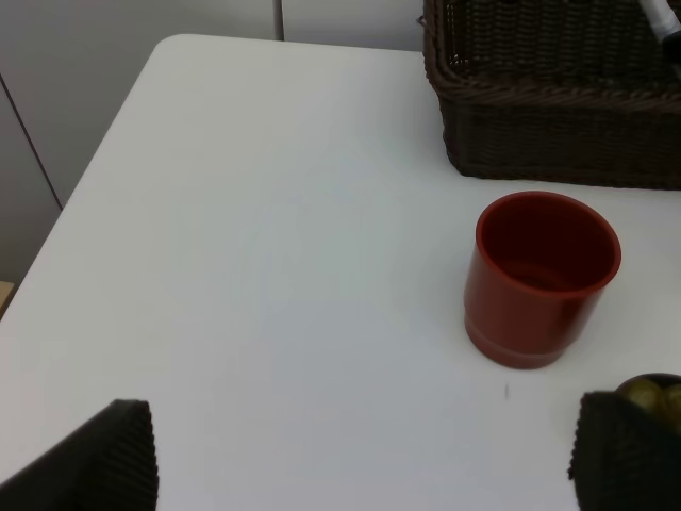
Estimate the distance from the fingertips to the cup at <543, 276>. Approx. 336 millimetres
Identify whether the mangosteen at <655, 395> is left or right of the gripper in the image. Right
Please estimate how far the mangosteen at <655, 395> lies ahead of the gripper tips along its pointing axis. Approx. 185 millimetres
